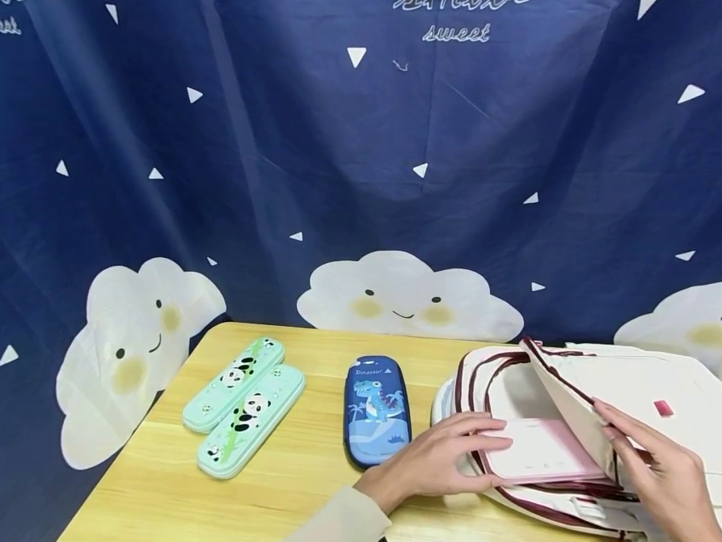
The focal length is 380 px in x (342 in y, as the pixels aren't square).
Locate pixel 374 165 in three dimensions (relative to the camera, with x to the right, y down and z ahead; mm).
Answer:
(20, -164, 533)

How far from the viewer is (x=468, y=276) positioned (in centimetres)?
67.3

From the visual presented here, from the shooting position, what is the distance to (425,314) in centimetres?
75.4

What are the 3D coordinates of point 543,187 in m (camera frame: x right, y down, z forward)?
(0.260, -0.132, 0.531)

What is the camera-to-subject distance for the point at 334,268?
2.356 ft

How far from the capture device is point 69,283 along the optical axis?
519 mm

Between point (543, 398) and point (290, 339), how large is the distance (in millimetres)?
510

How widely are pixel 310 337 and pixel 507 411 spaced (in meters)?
0.428

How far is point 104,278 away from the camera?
58.7 centimetres

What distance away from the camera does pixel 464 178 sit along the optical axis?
0.521 m

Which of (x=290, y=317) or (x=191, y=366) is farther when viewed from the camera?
(x=290, y=317)

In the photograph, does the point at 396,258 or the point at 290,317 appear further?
the point at 290,317

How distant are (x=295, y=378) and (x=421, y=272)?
1.023 ft

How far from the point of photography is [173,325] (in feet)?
2.496

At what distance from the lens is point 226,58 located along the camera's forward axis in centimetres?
48.5

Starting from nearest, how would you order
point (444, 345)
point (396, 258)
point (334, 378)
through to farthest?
point (396, 258), point (334, 378), point (444, 345)

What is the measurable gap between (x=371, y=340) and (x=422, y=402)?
0.214 meters

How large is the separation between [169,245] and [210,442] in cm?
40.4

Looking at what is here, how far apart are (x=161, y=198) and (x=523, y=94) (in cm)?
61.2

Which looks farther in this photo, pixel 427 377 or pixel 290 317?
pixel 290 317

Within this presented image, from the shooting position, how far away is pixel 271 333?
2.793 ft

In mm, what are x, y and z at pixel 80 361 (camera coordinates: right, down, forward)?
(-391, 140, 541)

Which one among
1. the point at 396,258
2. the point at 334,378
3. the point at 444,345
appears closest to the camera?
the point at 396,258
